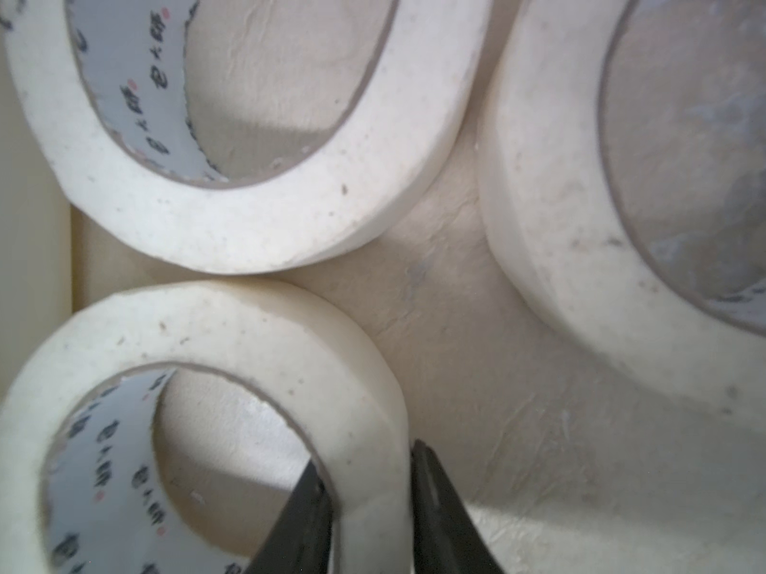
Is the masking tape roll located at <78, 507> leftward or rightward of the gripper? Answer: left
If I'm looking through this camera, how far away is the masking tape roll located at <78, 507>? Answer: 9.5 cm
